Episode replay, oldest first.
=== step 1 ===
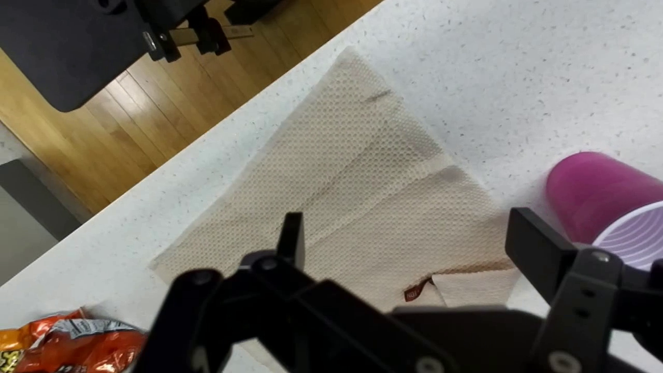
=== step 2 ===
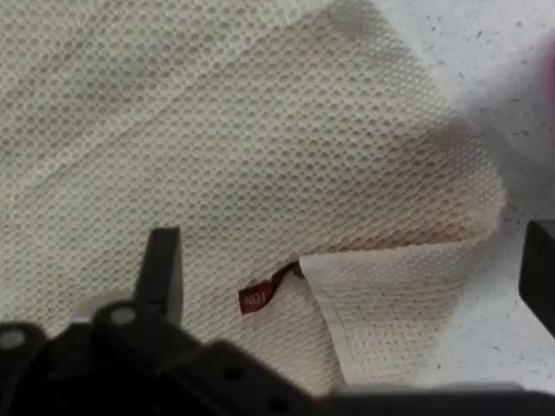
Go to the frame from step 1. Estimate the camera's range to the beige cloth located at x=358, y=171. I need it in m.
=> Around 0.354 meters.
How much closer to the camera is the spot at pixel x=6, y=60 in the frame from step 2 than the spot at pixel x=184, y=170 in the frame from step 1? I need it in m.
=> 0.121 meters.
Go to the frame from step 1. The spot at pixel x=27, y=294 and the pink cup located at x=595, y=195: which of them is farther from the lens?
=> The spot at pixel x=27, y=294.
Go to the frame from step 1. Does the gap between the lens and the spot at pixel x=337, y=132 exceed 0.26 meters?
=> Yes.
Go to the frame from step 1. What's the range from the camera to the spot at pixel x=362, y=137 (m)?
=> Around 0.339 meters.
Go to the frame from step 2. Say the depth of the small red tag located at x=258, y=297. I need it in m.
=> Around 0.308 meters.
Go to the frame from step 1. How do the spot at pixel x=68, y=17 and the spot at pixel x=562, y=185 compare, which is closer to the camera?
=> The spot at pixel x=562, y=185.
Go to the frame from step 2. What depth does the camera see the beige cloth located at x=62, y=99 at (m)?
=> Around 0.272 meters.
